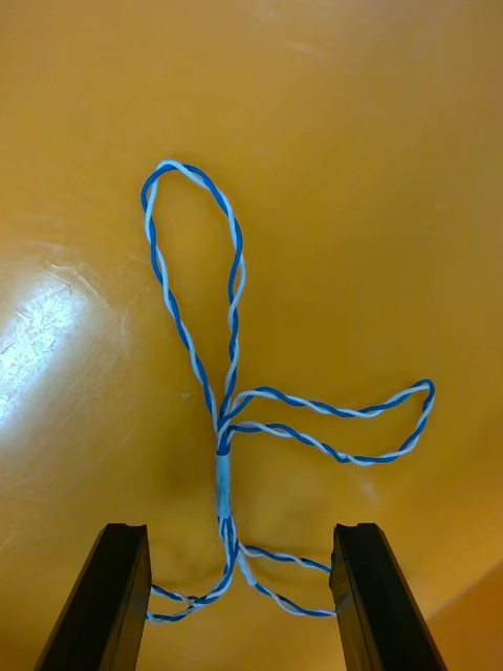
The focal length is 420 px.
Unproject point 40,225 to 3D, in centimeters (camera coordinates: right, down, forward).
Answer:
(-4.6, -2.5, 9.3)

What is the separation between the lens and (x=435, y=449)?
0.392ft

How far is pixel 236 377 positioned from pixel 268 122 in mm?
61

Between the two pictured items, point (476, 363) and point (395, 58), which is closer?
point (395, 58)

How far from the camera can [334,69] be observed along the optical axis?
85mm

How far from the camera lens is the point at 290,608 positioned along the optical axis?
0.460ft

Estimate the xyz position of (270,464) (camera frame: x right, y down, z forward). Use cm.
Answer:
(0.8, 3.7, 11.9)

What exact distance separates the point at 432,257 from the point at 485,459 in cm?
6.6

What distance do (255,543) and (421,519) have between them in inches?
2.09

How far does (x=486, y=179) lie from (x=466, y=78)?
0.022 metres

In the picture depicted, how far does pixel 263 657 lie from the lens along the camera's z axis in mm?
150

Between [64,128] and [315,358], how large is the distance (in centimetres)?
7.8

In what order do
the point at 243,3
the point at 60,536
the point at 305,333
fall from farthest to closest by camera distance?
the point at 60,536
the point at 305,333
the point at 243,3

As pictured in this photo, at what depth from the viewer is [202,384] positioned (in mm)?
109

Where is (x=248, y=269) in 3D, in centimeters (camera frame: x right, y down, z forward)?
(0.1, -1.6, 9.9)

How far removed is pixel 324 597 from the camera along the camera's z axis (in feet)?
0.459

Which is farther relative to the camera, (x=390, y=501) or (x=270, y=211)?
(x=390, y=501)

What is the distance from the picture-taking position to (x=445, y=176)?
9.3 cm

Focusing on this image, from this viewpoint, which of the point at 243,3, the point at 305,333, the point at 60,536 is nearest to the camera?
the point at 243,3

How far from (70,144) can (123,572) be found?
3.59 inches

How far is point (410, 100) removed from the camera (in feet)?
0.286

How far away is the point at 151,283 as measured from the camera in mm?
99
